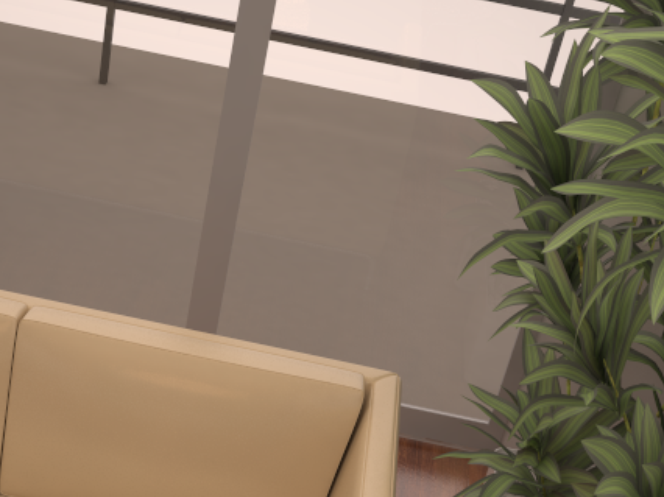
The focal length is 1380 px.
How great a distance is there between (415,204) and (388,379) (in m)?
1.05

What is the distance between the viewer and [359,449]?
3.00 m

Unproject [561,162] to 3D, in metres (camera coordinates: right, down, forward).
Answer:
(0.51, -0.18, 3.25)

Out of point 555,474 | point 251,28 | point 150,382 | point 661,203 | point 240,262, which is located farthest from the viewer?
point 240,262

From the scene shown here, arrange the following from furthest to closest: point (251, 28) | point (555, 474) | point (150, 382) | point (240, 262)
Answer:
point (240, 262) → point (251, 28) → point (555, 474) → point (150, 382)

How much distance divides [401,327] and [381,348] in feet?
0.31

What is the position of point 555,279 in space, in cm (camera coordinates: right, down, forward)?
(43, 6, 275)

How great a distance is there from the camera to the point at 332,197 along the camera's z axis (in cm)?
422

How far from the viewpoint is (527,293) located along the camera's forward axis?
12.3 ft

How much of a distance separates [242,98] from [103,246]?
0.65 metres

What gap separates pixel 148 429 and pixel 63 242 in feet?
4.49

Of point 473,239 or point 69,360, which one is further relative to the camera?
point 473,239

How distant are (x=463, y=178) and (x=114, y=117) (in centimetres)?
104

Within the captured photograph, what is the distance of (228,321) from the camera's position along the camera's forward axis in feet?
14.5

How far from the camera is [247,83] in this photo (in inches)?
161

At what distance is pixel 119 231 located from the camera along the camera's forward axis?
4305 mm

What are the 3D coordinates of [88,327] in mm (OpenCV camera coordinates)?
(-551, 174, 3115)

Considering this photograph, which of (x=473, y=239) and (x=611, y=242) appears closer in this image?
(x=611, y=242)

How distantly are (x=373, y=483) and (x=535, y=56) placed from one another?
1.60 meters

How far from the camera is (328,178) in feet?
13.7

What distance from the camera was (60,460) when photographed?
3.15 metres

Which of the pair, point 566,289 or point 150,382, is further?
point 150,382

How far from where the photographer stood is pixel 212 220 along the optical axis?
14.0 ft
